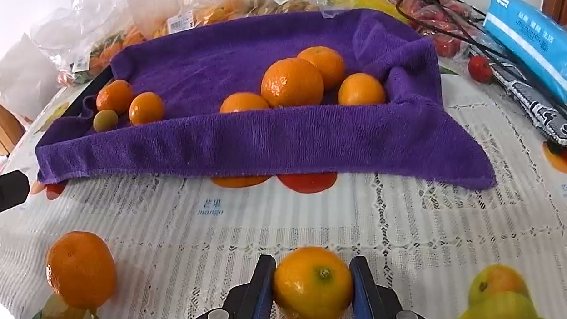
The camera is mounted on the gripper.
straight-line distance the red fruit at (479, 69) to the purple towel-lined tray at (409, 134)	16.2 cm
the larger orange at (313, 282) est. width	3.1 cm
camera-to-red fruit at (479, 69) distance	22.1 cm
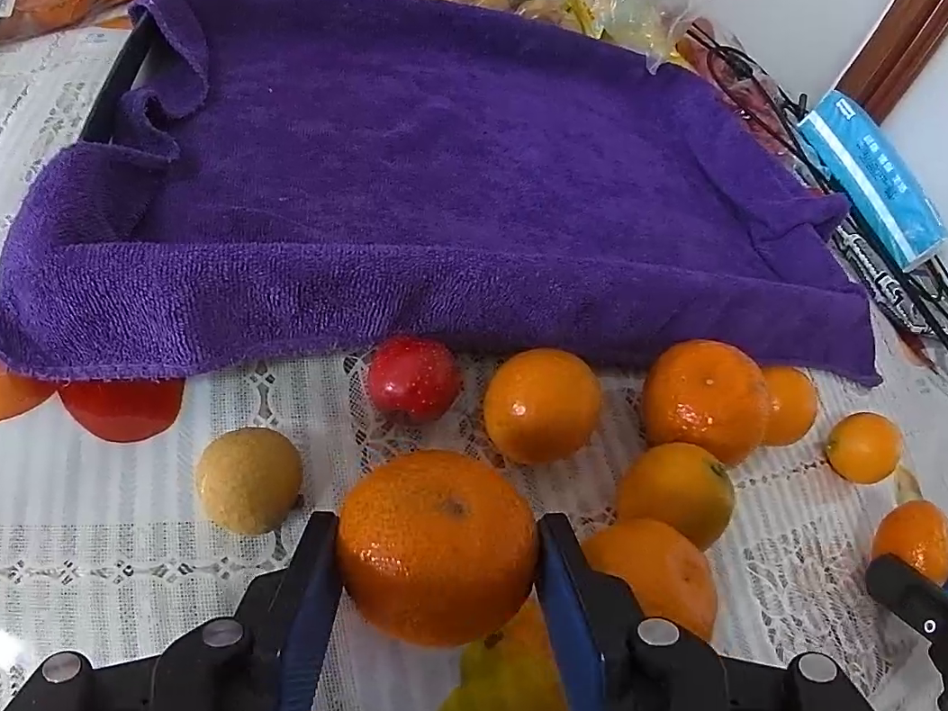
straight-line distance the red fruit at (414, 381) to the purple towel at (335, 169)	10.2 cm
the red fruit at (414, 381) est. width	2.4 cm
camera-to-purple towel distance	19.4 cm
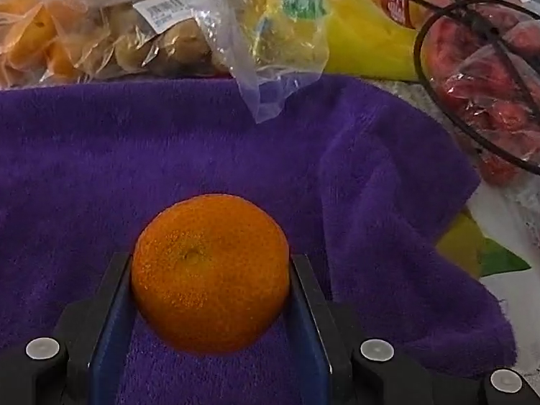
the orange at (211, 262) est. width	3.7 cm
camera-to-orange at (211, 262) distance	9.7 cm
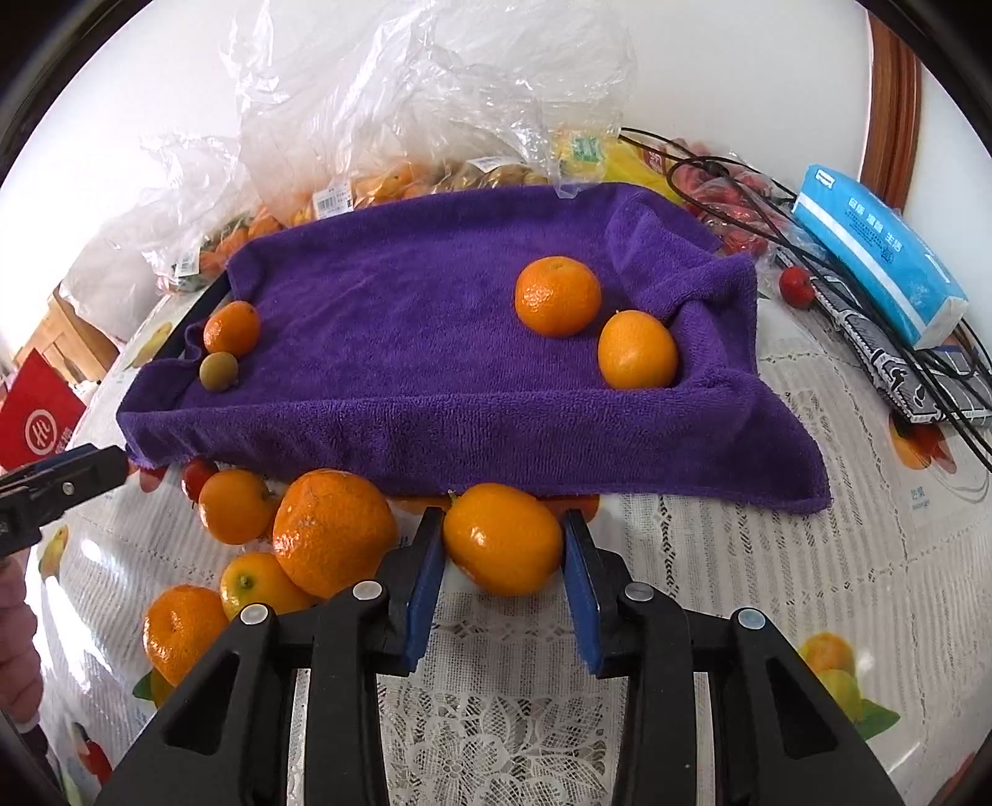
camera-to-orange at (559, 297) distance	16.0 cm
